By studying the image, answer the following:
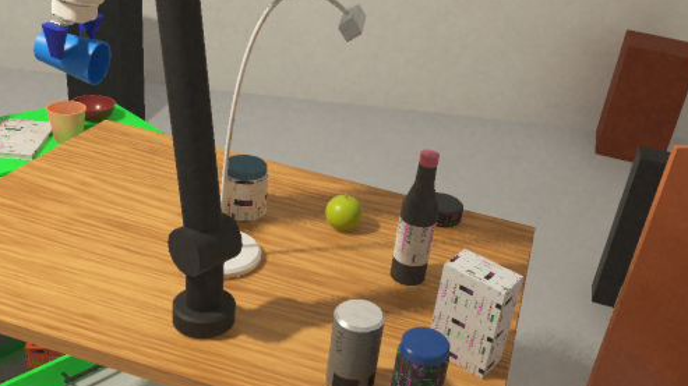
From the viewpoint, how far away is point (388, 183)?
2.901 meters

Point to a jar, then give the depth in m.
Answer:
[417, 378], 0.876 m

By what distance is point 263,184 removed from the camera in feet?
4.284

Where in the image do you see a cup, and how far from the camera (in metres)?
(77, 57), 1.061 metres

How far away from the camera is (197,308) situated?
1.031 metres

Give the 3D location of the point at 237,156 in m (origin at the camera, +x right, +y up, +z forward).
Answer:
(-0.191, 0.065, 1.333)

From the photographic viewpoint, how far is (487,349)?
0.996 m

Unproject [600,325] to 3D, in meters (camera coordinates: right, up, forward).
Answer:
(0.798, -0.413, 2.204)

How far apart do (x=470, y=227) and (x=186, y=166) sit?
0.650m

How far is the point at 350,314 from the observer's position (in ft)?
3.030

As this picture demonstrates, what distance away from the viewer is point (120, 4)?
2762mm

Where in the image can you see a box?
[476,310]

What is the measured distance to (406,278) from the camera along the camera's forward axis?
1199 mm

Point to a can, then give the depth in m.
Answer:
(355,349), 0.914 m

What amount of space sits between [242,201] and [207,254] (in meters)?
0.336

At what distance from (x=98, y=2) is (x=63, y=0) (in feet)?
0.148

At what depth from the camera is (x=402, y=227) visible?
1168 mm
